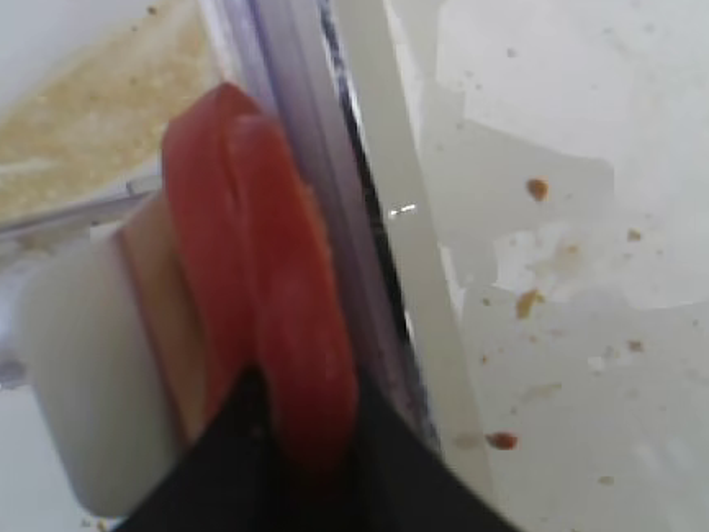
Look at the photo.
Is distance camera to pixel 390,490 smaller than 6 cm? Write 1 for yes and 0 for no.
0
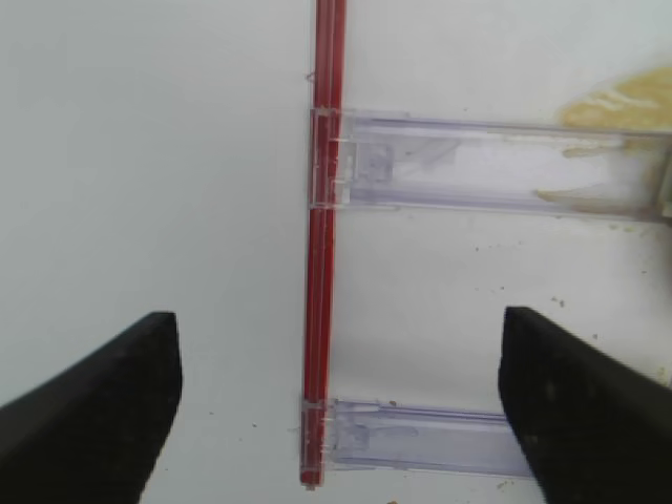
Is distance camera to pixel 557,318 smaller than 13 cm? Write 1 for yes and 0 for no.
0
